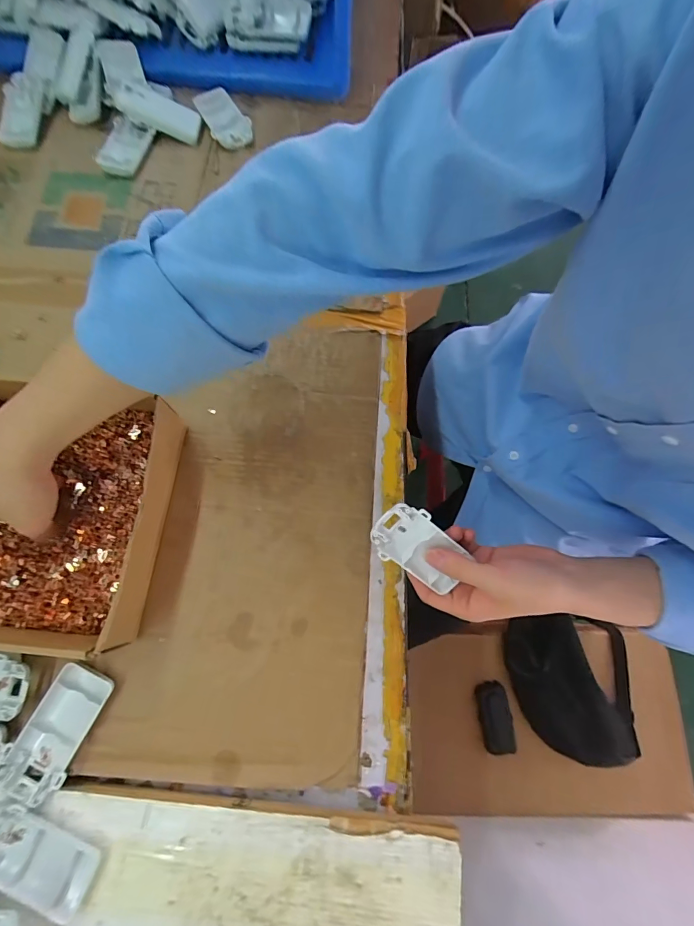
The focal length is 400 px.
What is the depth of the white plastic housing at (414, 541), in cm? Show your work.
Edges: (371, 529), (457, 583)
Physical size: about 8.5 cm
Size in pixels = sqrt((457 - 371)^2 + (583 - 529)^2) = 102 px
Depth = focal length * physical size / size in pixels = 400 * 8.5 / 102 = 33.3 cm
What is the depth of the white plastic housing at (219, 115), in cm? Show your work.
Edges: (209, 90), (242, 148)
Physical size: about 8.5 cm
Size in pixels = sqrt((242 - 209)^2 + (148 - 90)^2) = 67 px
Depth = focal length * physical size / size in pixels = 400 * 8.5 / 67 = 50.7 cm
